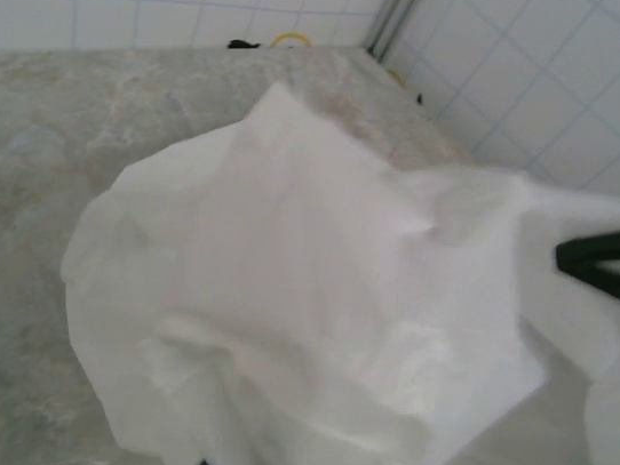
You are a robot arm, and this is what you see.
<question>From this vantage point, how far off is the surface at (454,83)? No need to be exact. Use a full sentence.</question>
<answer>The range from the camera to the surface at (454,83) is 659 mm.</answer>
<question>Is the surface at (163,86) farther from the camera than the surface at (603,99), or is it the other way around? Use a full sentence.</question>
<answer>Of the pair the surface at (163,86) and the surface at (603,99), the one farther out is the surface at (603,99).</answer>
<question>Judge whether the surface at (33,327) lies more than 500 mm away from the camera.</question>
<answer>no</answer>
